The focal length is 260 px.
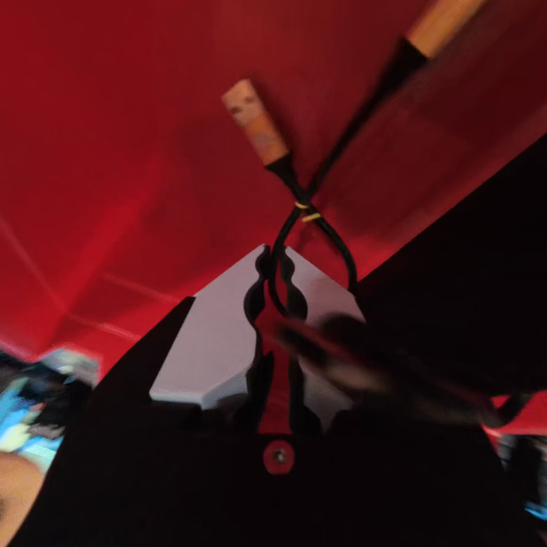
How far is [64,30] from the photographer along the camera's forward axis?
68mm

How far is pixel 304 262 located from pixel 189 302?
0.05 m

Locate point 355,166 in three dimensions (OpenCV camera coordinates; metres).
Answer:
(0.036, -0.047, 0.116)

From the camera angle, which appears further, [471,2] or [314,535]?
[471,2]

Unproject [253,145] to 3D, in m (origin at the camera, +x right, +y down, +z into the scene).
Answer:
(-0.009, -0.058, 0.120)

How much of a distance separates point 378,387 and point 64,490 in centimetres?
6.8

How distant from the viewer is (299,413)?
4.90 inches

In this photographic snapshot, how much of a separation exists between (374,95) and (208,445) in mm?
116

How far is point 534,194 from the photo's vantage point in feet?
0.23

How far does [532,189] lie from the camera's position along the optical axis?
70mm

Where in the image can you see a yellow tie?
(303, 206)

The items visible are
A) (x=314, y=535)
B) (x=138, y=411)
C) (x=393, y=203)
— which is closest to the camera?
(x=314, y=535)

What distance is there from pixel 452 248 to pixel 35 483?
267mm

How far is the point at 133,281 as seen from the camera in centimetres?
15.2

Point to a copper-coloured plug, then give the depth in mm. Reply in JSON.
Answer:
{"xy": [253, 121], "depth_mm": 105}

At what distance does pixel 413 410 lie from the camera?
6.1cm

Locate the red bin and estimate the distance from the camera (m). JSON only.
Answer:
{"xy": [97, 130], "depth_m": 0.092}

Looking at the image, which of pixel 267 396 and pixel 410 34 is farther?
pixel 267 396

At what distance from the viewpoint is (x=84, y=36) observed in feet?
0.24

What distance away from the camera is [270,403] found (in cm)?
14.9
